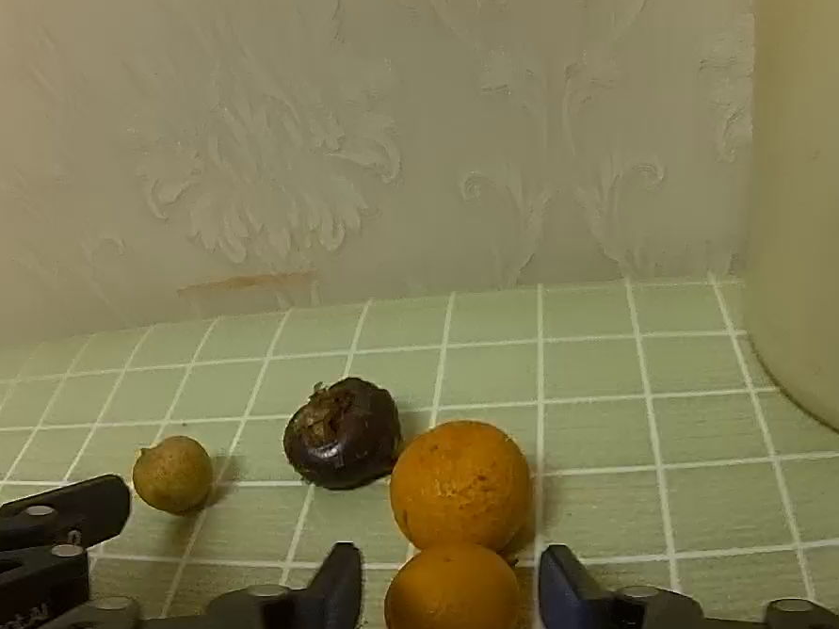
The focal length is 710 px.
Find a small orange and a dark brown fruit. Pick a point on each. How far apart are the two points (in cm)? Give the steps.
Small orange: at (451, 608), depth: about 15.6 cm
Dark brown fruit: at (343, 433), depth: about 21.9 cm
Offset across the image: about 4.9 cm
Depth offset = 21.9 - 15.6 = 6.3 cm
Total distance = sqrt(offset across the image^2 + depth offset^2) = sqrt(4.9^2 + 6.3^2) = 8.0 cm
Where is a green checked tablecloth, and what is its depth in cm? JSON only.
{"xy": [733, 541], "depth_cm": 18.4}
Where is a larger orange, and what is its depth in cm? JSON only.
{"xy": [461, 485], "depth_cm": 17.8}
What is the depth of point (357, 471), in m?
0.220
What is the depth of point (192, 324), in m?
0.324
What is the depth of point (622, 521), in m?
0.198
